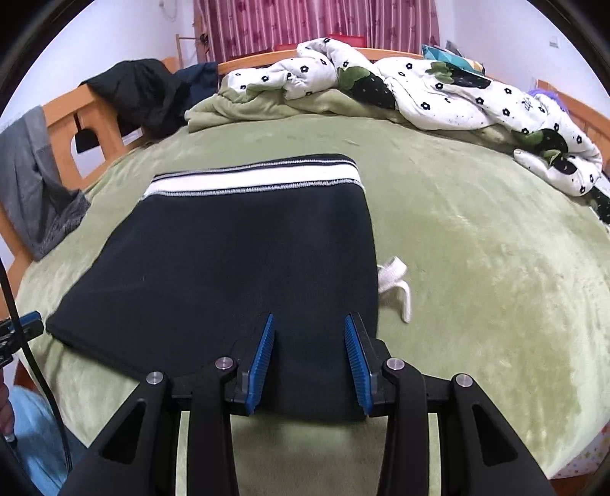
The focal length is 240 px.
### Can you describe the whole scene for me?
A bed with a wooden frame is covered in a soft green blanket, and a folded black garment with a white band lies on it. A white bedcover with dark flowers is bunched up at the far end, and dark and grey clothes hang over the frame on the left. Two black gripper jaws with blue pads reach in from the bottom.

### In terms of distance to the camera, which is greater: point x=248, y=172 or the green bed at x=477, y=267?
Point x=248, y=172.

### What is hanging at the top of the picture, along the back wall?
It is a pink patterned curtain.

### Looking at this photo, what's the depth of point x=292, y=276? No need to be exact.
0.16 metres.

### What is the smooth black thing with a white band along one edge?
A folded piece of black clothing

